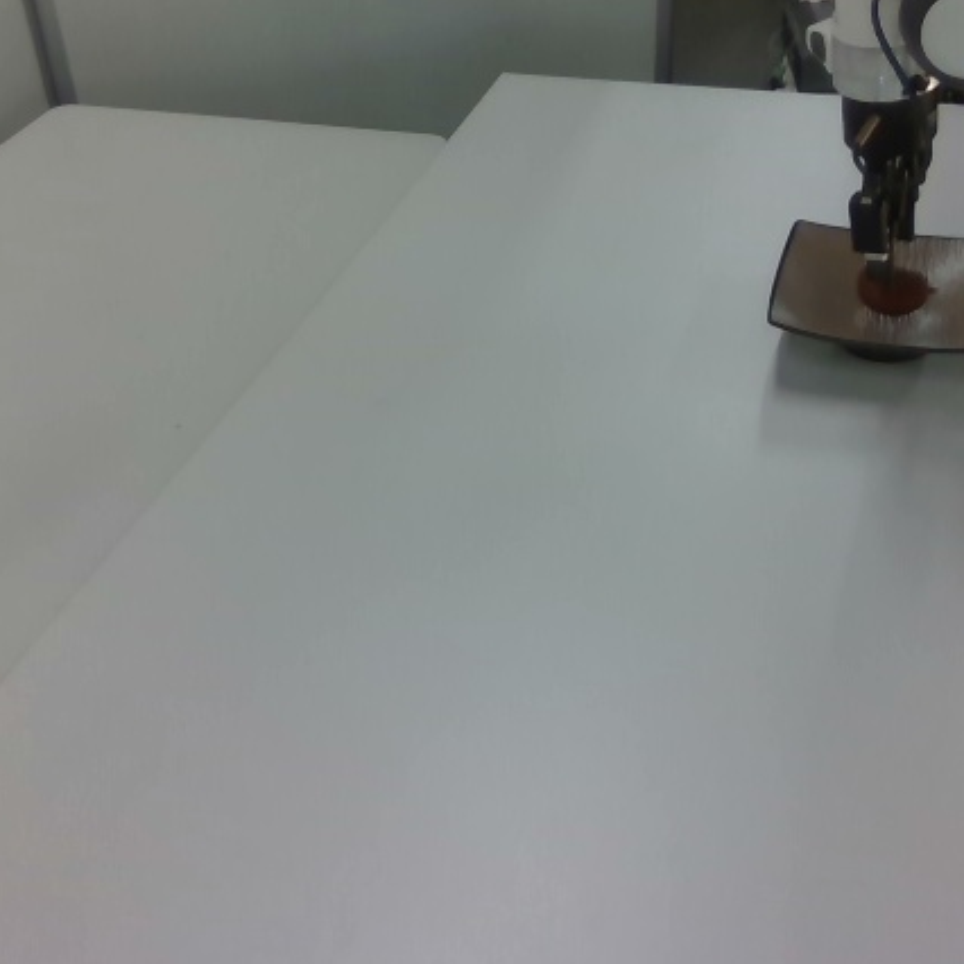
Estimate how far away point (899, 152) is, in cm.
113.1
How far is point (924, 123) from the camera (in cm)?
112.1
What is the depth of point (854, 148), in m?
1.151
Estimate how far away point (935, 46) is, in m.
0.955
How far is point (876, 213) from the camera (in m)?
1.140
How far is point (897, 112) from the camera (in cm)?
110.9
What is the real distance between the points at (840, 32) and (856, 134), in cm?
9.1
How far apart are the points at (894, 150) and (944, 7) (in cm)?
20.2
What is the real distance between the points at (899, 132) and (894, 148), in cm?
1.5
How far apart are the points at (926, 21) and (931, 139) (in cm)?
20.2
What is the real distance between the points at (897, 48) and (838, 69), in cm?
5.5
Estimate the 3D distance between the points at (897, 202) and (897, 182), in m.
0.017
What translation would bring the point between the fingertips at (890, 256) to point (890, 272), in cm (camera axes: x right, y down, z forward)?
-1.0, 1.8, -3.0
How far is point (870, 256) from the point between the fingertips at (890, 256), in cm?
5.0
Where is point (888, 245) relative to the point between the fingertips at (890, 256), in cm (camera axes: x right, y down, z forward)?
-2.5, 0.0, -6.9
